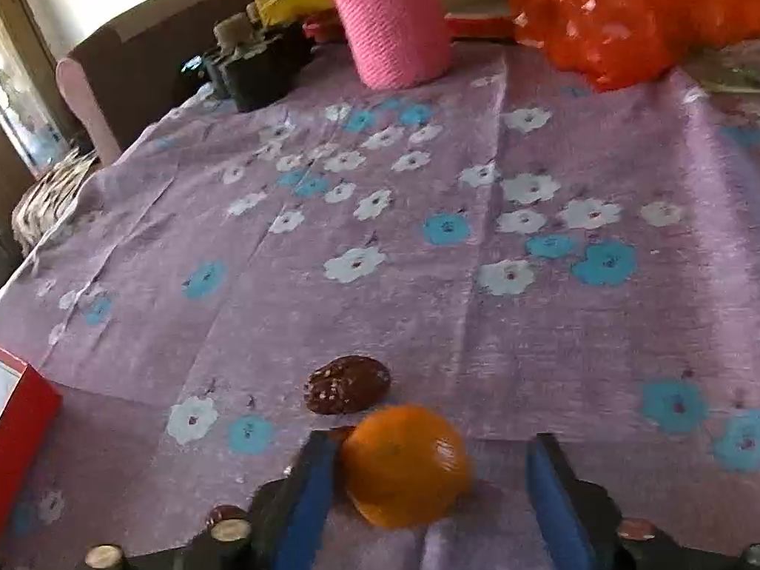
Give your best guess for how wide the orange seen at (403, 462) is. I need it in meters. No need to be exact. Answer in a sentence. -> The orange seen at (403, 462) measures 0.03 meters across.
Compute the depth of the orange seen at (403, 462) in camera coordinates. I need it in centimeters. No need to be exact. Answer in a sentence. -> The camera is separated from the orange seen at (403, 462) by 11 centimeters.
